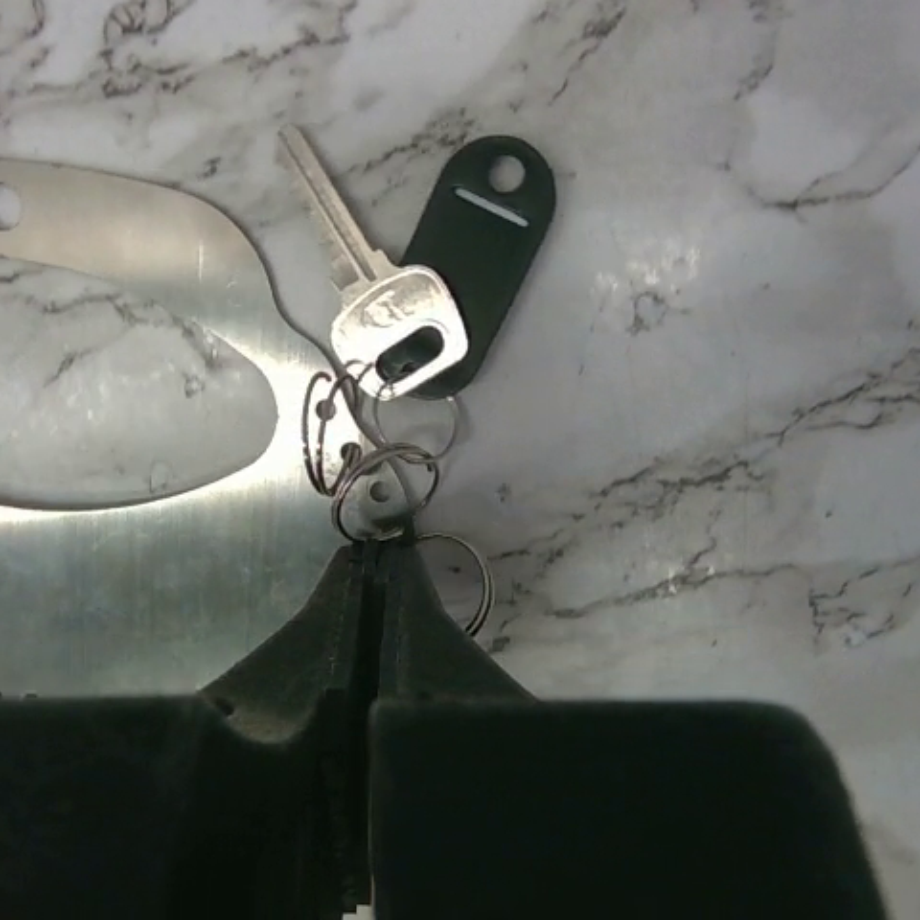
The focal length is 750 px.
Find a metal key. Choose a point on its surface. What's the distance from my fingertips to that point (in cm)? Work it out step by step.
Where the fingertips would meet: pixel (386, 564), depth ≈ 14.9 cm
Metal key: pixel (391, 301), depth ≈ 13.9 cm
Ahead = object depth − fingertip depth = 13.9 − 14.9 = -1.0 cm
Right of the fingertips ≈ 0.1 cm
Down from the fingertips ≈ -5.0 cm
Total distance = √(ahead² + right² + down²) = √((-1.0)² + 0.1² + (-5.0)²) = 5.1 cm
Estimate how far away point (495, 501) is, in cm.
15.1
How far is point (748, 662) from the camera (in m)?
0.154
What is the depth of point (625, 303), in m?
0.138
